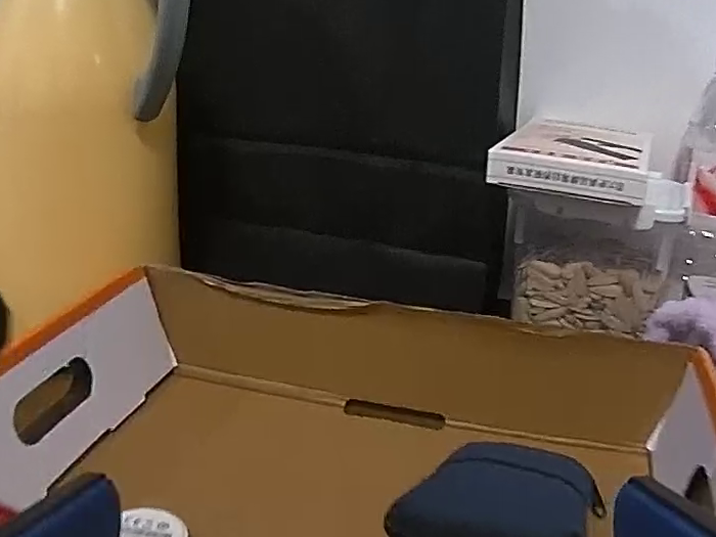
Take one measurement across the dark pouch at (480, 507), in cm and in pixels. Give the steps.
True span: about 6.7 cm
Edge pixels: (406, 493), (585, 529)
Span in the image = sqrt((585 - 406)^2 + (529 - 493)^2) = 183 px
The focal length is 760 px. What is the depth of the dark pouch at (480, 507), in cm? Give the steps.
Depth = focal length * true span / span in the image = 760 * 6.7 / 183 = 27.8 cm
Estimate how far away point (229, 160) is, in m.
0.560
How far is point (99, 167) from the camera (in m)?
0.433
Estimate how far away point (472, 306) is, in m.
0.530
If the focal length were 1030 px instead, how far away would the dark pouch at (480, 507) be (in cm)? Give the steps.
Depth = focal length * true span / span in the image = 1030 * 6.7 / 183 = 37.7 cm
